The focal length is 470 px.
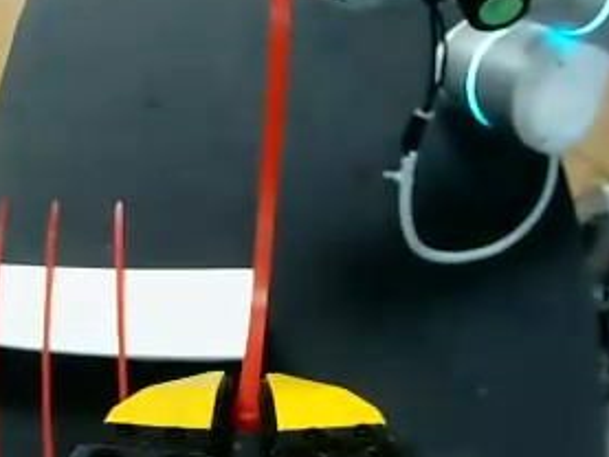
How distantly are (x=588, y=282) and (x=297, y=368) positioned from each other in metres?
0.353

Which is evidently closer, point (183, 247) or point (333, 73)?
point (183, 247)

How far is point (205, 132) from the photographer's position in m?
0.472

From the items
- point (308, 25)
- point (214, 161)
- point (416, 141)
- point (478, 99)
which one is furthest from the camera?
point (308, 25)

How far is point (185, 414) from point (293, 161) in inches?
15.98

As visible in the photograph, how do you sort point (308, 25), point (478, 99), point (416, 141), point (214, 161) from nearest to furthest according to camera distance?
point (416, 141), point (478, 99), point (214, 161), point (308, 25)

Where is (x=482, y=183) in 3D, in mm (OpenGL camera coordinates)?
(202, 47, -499)

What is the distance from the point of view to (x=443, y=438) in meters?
0.407

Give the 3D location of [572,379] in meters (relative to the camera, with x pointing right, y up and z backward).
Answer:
(0.300, -0.174, -0.440)

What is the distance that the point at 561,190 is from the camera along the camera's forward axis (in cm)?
51.2

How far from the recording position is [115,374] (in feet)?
1.271

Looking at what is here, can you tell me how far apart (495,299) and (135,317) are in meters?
0.352

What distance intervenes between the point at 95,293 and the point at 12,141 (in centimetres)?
26.3

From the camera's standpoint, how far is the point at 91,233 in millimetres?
422

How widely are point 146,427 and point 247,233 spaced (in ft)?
1.215

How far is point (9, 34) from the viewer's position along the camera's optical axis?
136.1cm

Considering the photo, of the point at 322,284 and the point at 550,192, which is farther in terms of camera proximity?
the point at 550,192

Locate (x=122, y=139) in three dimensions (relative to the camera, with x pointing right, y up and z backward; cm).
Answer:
(-19.1, 9.2, -45.8)

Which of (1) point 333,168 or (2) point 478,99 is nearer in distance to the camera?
(2) point 478,99

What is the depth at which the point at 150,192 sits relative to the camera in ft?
1.457

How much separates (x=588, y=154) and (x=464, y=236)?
140.2cm

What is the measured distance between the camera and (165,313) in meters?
0.307

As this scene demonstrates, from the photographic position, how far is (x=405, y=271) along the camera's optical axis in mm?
455
